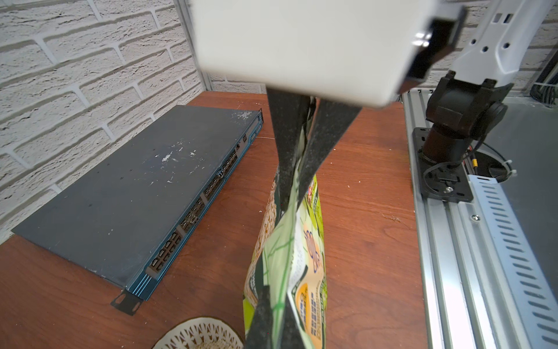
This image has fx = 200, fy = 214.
### Relative to my fingertips, how far to the side is the white openwork breakfast bowl at (193,332)? No need to be exact. Spell it out.
left: eighty-eight millimetres

